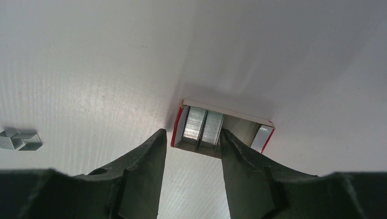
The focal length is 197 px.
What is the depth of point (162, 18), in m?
0.120
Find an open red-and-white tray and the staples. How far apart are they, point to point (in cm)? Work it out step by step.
Open red-and-white tray: pixel (267, 134), depth ≈ 14.7 cm
Staples: pixel (20, 140), depth ≈ 16.7 cm
Gap in the image plane ≈ 20.5 cm
Depth gap = 16.7 - 14.7 = 2.0 cm
Distance = √(gap in the image plane² + depth gap²) = √(20.5² + 2.0²) = 20.6 cm
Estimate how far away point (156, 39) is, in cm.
12.6
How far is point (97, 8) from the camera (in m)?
0.120
